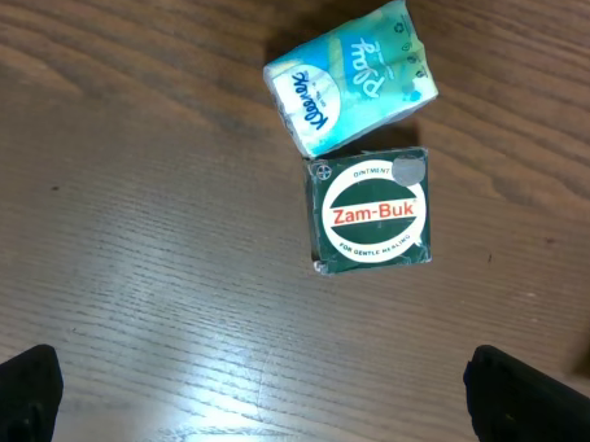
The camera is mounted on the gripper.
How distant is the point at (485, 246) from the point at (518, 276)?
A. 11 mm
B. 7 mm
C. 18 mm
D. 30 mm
D. 30 mm
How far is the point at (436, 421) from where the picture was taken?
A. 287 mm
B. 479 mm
A. 287 mm
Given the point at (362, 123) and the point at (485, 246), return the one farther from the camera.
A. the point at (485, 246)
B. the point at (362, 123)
A. the point at (485, 246)
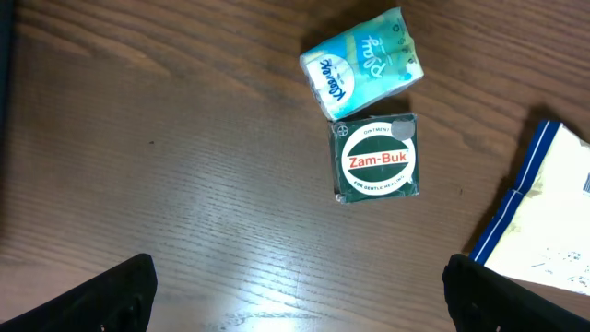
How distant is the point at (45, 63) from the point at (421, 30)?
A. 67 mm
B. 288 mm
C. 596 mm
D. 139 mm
B. 288 mm
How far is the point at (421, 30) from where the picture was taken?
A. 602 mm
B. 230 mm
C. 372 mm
B. 230 mm
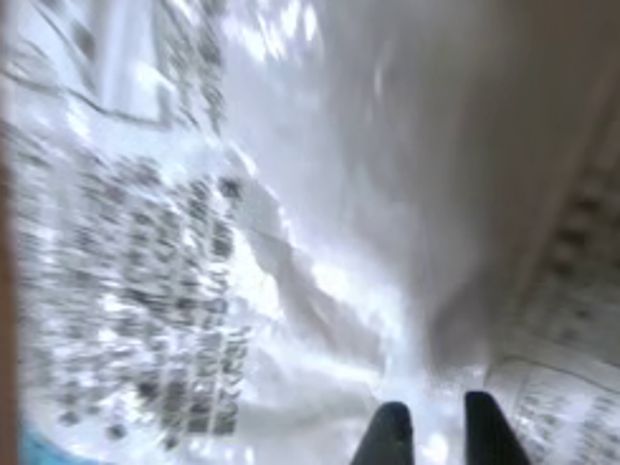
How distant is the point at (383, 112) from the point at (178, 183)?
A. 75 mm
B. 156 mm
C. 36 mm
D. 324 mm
C. 36 mm
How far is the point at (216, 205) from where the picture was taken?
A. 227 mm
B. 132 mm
B. 132 mm
